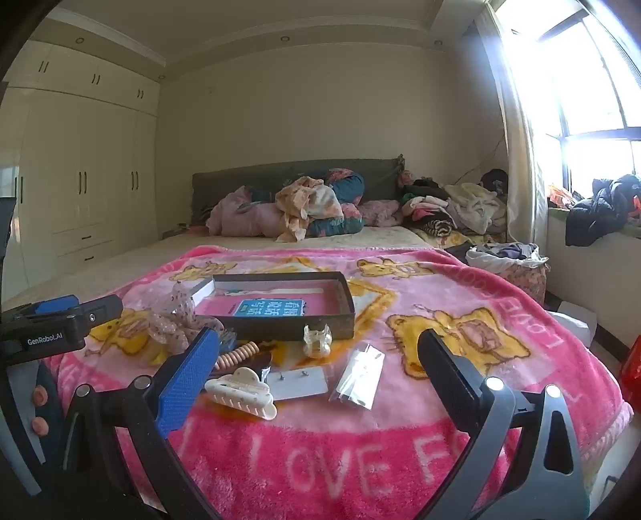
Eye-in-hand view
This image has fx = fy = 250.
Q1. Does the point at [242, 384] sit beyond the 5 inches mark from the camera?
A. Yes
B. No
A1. A

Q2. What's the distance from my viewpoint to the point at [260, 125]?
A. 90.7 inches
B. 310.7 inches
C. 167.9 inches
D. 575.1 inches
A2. A

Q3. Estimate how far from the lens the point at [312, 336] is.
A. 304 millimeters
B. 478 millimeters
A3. A

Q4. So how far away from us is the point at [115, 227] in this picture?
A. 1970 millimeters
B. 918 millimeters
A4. A

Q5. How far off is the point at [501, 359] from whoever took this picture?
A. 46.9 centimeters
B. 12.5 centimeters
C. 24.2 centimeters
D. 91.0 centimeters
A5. C

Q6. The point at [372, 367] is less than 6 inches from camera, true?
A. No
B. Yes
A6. A

